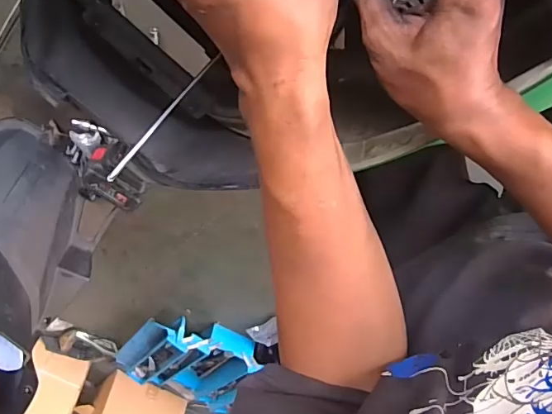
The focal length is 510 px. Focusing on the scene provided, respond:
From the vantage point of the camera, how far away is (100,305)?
2.01 meters

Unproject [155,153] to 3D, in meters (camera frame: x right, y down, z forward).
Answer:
(-0.141, -0.061, 0.589)

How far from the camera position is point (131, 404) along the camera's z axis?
2.29 metres

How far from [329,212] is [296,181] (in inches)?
1.17

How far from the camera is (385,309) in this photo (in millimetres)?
324

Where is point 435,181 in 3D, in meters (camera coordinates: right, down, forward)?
(0.177, -0.026, 0.549)

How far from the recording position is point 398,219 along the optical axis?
532 mm

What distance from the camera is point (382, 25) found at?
261 mm

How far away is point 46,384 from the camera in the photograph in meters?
2.06

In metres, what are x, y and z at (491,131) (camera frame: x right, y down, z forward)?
(0.119, -0.039, 0.262)

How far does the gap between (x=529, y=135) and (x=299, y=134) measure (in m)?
0.13

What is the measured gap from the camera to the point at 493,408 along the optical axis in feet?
0.81

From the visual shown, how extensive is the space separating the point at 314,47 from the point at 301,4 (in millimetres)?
24

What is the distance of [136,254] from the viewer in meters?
1.78

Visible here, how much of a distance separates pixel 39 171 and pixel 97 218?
18.3cm

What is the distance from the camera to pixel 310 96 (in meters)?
0.26
